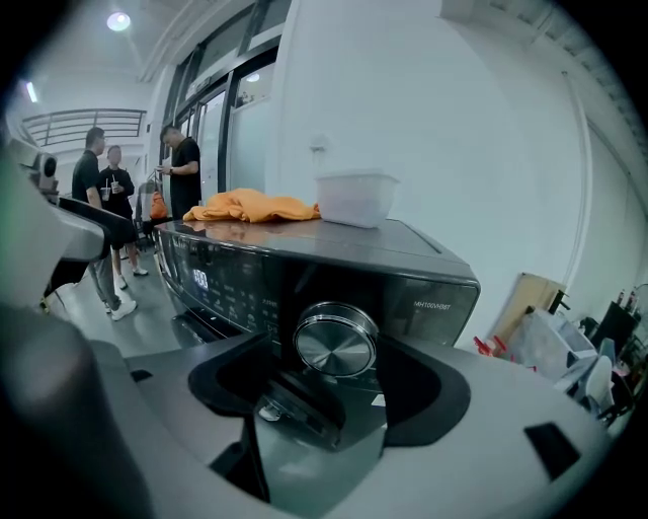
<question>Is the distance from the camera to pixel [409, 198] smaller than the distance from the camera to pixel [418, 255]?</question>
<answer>no</answer>
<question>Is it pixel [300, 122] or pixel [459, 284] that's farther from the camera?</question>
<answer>pixel [300, 122]</answer>
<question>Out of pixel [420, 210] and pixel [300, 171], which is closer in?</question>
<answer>pixel [420, 210]</answer>
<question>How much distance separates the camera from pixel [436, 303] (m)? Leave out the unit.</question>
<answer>0.092</answer>
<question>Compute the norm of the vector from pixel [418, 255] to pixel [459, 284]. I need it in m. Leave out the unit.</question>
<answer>0.053</answer>
